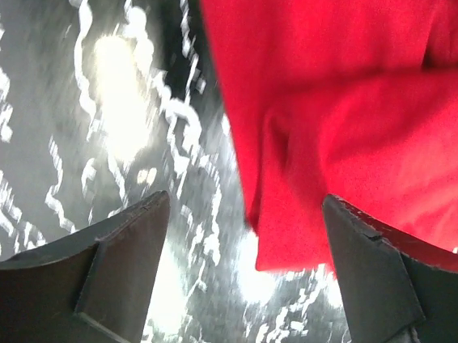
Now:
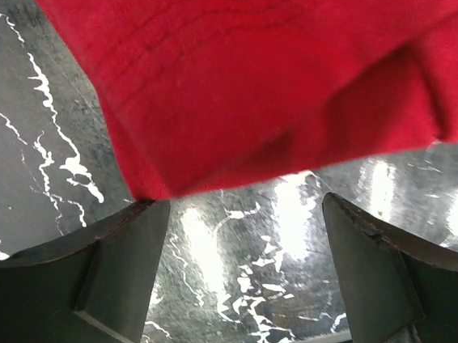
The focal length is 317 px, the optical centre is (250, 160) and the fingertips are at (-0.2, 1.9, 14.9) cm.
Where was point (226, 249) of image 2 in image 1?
[276, 296]
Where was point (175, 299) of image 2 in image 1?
[232, 327]
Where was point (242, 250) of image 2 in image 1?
[286, 297]
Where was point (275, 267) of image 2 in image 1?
[302, 310]
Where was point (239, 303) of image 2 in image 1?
[271, 335]
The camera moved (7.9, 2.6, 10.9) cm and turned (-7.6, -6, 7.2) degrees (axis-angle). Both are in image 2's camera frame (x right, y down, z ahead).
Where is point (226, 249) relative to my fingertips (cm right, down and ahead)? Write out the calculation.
In image 1: (276, 296)
Lens distortion: small
With the camera's turn undone = (276, 296) rotated by (7.6, 6, -7.2) degrees = (322, 244)
Shift in x = 322 − 226 = 96 px
Pixels from centre = 322 − 250 = 72 px
Depth = (focal length × move right − pixels from centre × move ahead) / shift = (317 × 7.9 − 72 × 10.9) / 96 = (2504.3 − 784.8) / 96 = 1719.5 / 96 = 17.9 cm
Right of the camera = (x − centre x) × depth / focal length = (226 − 250) × 17.9 / 317 = -1.4 cm
Down from the camera = (y − centre y) × depth / focal length = (249 − 160) × 17.9 / 317 = 5.0 cm
Offset = (right, down, depth) − fingertips = (-1.4, 5.0, 17.9) − (-0.2, 1.9, 14.9) = (-1.2, 3.1, 3.0) cm
Would the fingertips close on that exact spot? no
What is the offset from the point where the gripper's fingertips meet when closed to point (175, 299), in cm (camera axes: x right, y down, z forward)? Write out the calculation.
In image 1: (232, 327)
Lens distortion: small
With the camera's turn undone = (232, 327) rotated by (7.6, 6, -7.2) degrees = (283, 276)
Shift in x = 283 − 175 = 108 px
Pixels from centre = 283 − 250 = 33 px
Depth = (focal length × move right − pixels from centre × move ahead) / shift = (317 × 7.9 − 33 × 10.9) / 108 = (2504.3 − 359.7) / 108 = 2144.6 / 108 = 19.9 cm
Right of the camera = (x − centre x) × depth / focal length = (175 − 250) × 19.9 / 317 = -4.7 cm
Down from the camera = (y − centre y) × depth / focal length = (299 − 160) × 19.9 / 317 = 8.7 cm
Offset = (right, down, depth) − fingertips = (-4.7, 8.7, 19.9) − (-0.2, 1.9, 14.9) = (-4.5, 6.8, 5.0) cm
Would the fingertips close on that exact spot? no
